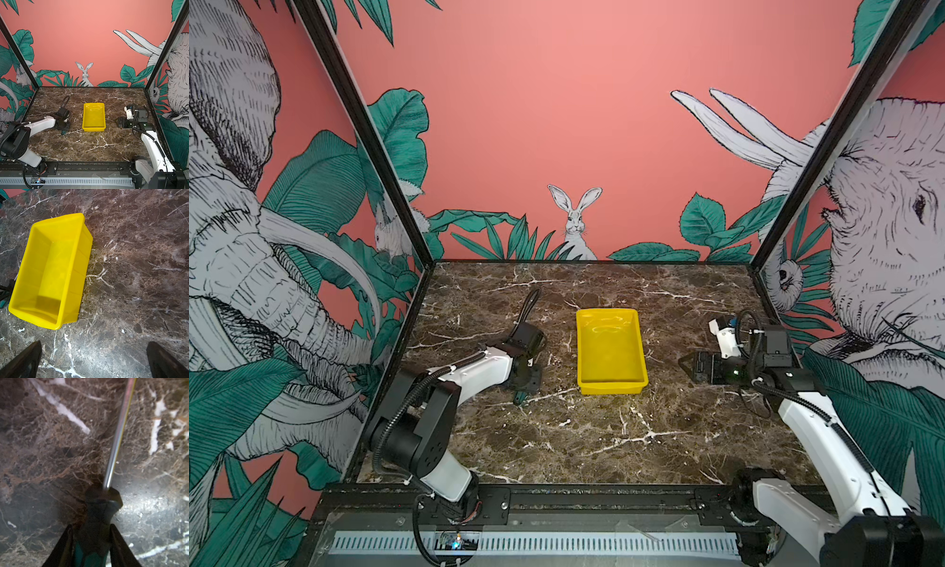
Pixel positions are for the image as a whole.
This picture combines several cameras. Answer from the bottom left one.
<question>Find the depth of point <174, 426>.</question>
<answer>85 mm.</answer>
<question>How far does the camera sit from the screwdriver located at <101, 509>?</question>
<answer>78 mm.</answer>
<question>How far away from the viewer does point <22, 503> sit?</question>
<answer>95 mm.</answer>
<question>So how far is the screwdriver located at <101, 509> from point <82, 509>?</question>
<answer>26 mm.</answer>
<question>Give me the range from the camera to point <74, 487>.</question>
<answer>93 mm.</answer>
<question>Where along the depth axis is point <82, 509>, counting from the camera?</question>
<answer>97 mm.</answer>
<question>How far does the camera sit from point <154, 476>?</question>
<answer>92 mm.</answer>
